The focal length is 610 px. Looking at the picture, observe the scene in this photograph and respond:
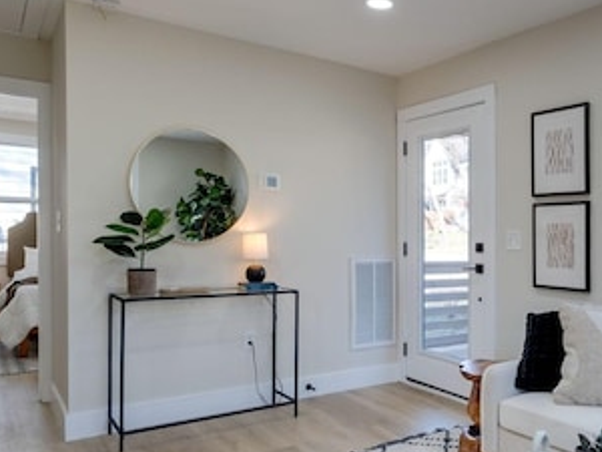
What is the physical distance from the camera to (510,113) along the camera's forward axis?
3.85m

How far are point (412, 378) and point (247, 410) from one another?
1332 mm

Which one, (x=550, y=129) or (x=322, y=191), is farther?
(x=322, y=191)

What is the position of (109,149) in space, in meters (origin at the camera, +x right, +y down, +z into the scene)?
(-1.09, -0.45, 3.95)

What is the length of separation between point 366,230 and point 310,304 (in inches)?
29.1

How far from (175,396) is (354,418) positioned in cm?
114

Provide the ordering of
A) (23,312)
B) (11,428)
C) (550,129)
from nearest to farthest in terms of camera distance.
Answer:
(550,129) < (11,428) < (23,312)

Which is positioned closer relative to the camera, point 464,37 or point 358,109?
point 464,37

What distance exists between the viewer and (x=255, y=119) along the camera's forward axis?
439cm

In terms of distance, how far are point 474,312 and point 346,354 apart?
110 cm

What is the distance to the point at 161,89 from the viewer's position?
4.10 meters

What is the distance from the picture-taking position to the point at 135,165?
157 inches

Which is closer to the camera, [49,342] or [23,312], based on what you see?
[49,342]

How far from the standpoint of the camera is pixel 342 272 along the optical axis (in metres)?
4.69

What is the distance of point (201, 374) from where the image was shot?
417 cm

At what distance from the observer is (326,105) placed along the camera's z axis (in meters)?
4.67

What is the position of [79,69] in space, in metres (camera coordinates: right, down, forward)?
(-1.22, -0.90, 3.88)

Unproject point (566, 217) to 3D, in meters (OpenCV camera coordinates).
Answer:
(1.57, -0.05, 3.38)

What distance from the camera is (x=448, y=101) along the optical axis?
4374 mm

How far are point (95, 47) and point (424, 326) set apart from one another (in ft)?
9.54

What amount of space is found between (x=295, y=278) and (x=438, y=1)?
2.15 m

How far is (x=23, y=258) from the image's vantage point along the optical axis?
8103 millimetres

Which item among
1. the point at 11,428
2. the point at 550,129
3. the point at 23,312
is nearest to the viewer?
the point at 550,129
